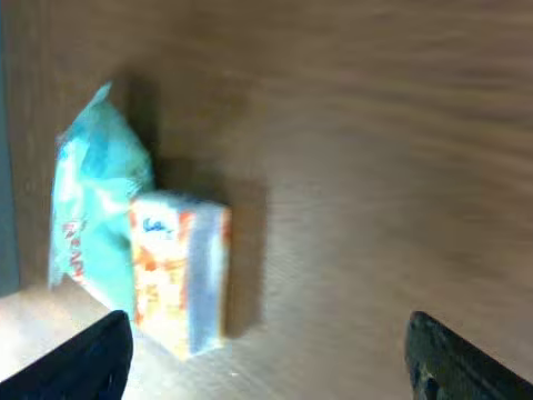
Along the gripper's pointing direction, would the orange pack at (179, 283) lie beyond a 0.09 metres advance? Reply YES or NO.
NO.
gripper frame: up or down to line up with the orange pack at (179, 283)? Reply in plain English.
Move down.
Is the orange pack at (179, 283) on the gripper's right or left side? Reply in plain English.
Confirmed: left.
